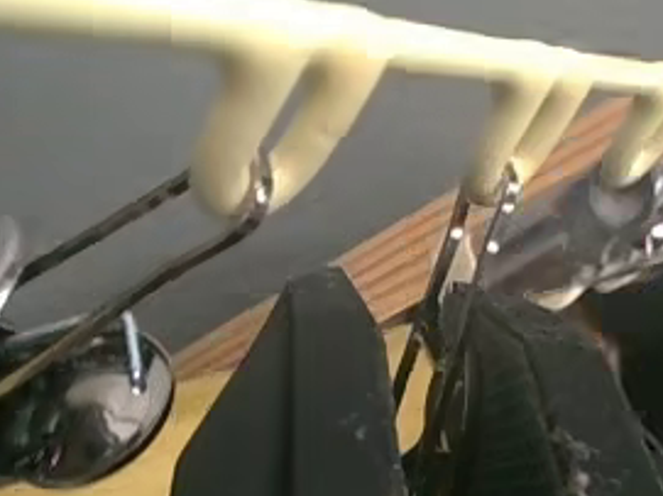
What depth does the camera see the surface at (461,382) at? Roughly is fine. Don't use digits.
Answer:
Three inches
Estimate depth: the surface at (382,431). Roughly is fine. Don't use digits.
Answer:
Three inches
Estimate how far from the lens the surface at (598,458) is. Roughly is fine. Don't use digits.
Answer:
Three inches
